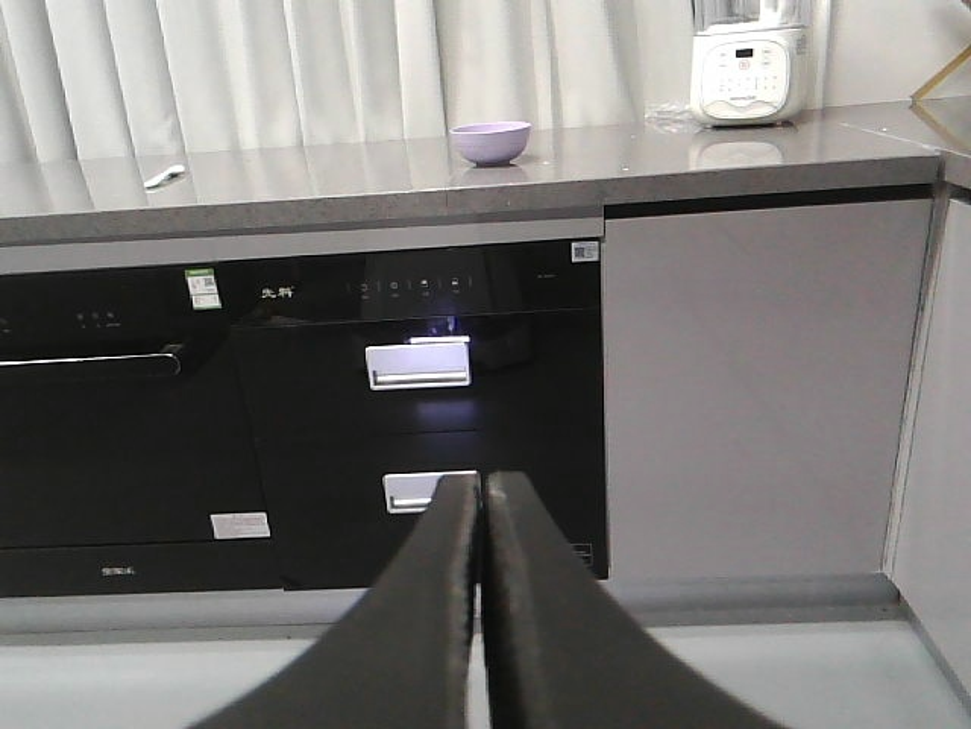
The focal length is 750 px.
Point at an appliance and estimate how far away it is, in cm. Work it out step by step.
Pixel: (750, 61)
Edge pixels: (692, 63), (807, 63)
Span in pixels = 807 - 692 = 115 px
True span ≈ 19.4 cm
Distance from the camera = focal length · true span / span in pixels = 750 · 19.4 / 115 = 126.5 cm
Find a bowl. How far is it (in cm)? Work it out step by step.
Pixel: (493, 143)
Edge pixels: (454, 143), (525, 143)
Span in pixels = 525 - 454 = 71 px
True span ≈ 11.2 cm
Distance from the camera = focal length · true span / span in pixels = 750 · 11.2 / 71 = 118.3 cm
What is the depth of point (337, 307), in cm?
112.5
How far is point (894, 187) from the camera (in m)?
1.028
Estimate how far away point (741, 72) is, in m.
1.323
